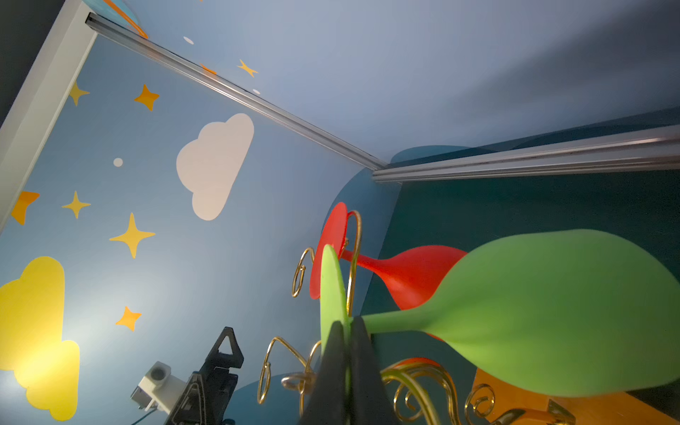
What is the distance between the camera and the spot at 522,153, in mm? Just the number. 366
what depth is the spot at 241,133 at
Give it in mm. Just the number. 728
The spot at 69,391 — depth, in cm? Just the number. 63.6
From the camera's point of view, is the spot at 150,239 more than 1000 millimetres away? no
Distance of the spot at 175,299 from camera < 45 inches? yes
